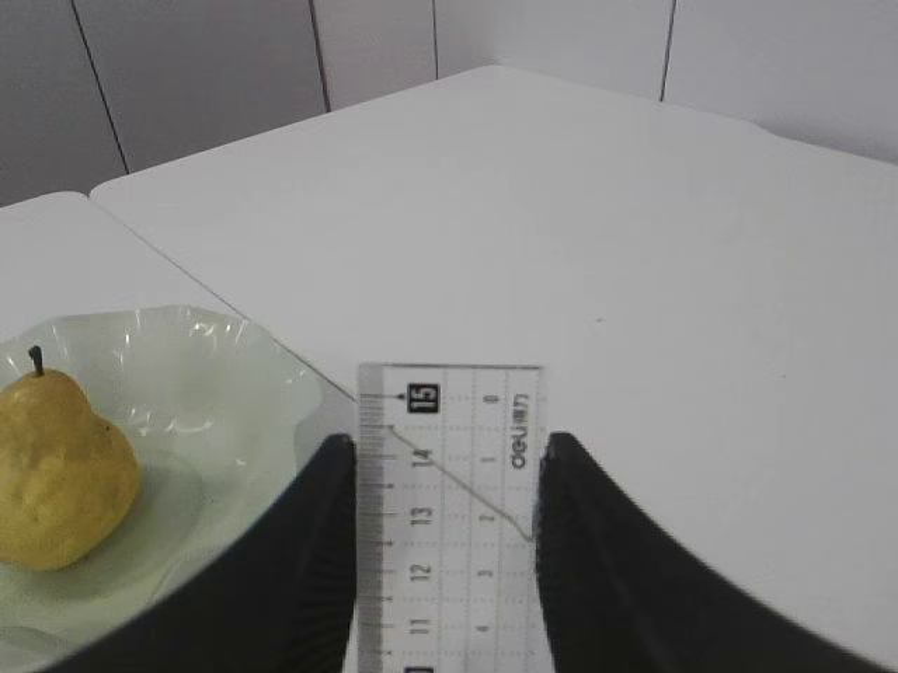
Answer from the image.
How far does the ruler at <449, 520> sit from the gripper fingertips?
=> 1.1 cm
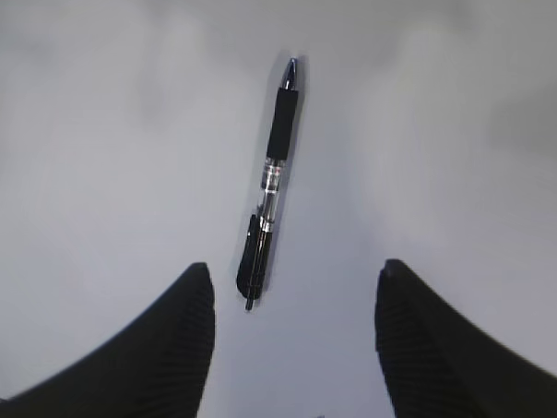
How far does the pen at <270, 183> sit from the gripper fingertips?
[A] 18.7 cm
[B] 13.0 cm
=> B
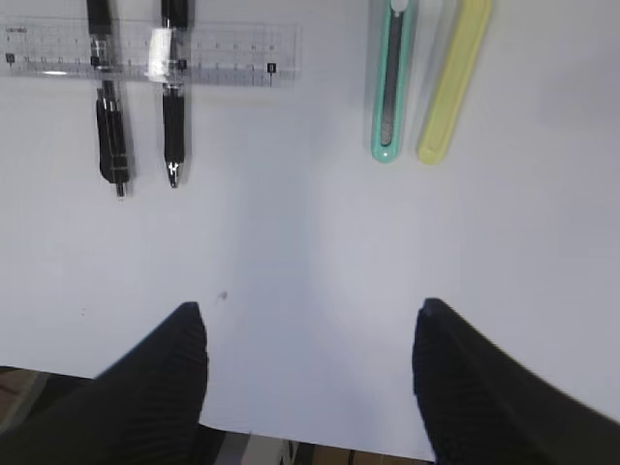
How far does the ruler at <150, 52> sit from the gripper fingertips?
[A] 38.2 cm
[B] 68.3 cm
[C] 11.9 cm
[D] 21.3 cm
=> D
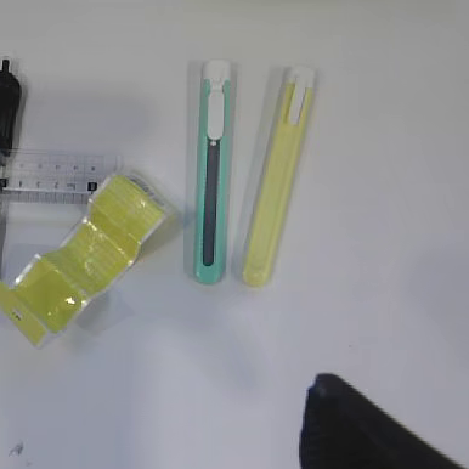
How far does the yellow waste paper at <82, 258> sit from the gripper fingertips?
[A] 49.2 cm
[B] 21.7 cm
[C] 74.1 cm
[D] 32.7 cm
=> B
